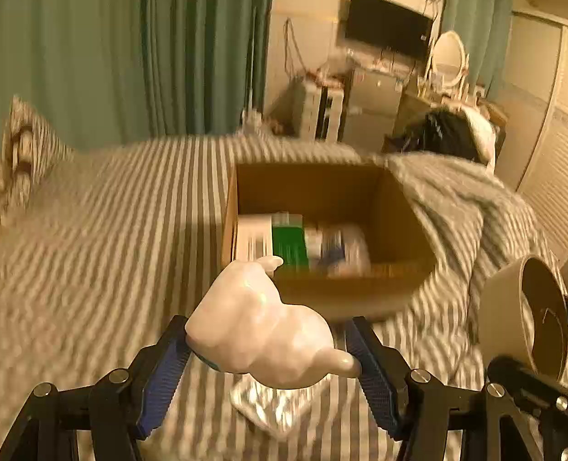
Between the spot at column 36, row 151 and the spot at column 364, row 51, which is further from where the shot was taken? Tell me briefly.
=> It's the spot at column 364, row 51.
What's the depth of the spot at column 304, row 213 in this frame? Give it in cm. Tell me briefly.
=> Its depth is about 43.1 centimeters.
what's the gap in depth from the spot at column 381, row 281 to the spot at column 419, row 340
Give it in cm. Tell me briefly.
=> Approximately 6.2 centimeters.
